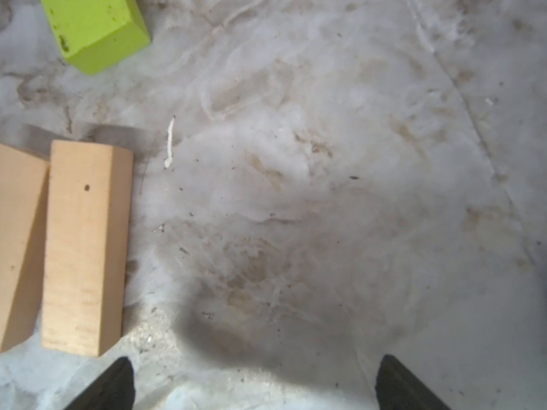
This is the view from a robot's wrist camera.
* **vertical TCP jog to the tan block at pixel <91, 180> in wrist frame:** Up: 5.2 cm
* **fingertip-to-lime-green block at pixel <88, 1> distance:** 13.4 cm
* **the tan block at pixel <91, 180> L/R of the fingertips:** Left
* **remaining gripper advance to the tan block at pixel <91, 180>:** 3.5 cm
